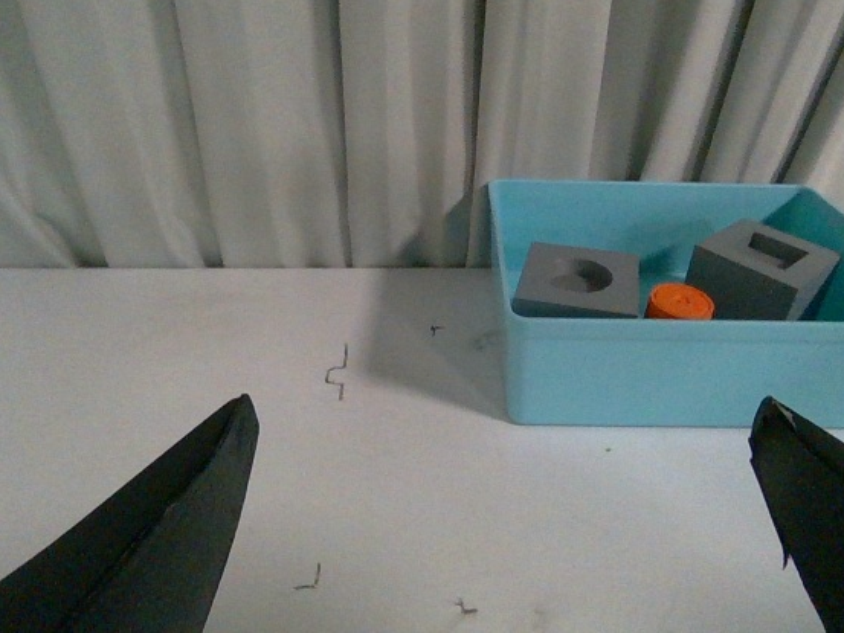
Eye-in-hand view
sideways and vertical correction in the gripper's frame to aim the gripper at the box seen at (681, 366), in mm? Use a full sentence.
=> Move the gripper 160 mm to the right and 193 mm down.
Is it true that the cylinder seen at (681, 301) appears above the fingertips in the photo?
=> Yes.
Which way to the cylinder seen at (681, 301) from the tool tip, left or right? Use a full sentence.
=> To grasp the cylinder seen at (681, 301), the jaws have to slide right.
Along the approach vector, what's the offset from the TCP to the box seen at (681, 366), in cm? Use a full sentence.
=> Along the gripper's pointing direction, the box seen at (681, 366) lies ahead of the fingertips by 25.2 cm.
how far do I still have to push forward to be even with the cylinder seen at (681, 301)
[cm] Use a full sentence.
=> The approach-axis offset between the TCP and the cylinder seen at (681, 301) is 32.2 cm.
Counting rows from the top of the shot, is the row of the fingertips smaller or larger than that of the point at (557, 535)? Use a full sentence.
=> The row number is smaller for the fingertips.
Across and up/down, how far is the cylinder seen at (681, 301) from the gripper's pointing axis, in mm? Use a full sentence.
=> The gripper should go 183 mm to the right and 184 mm down.
